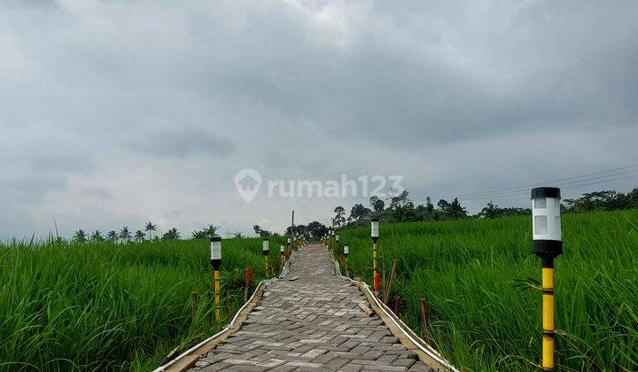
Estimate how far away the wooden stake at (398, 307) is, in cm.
678.3
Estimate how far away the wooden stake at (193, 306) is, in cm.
557.2
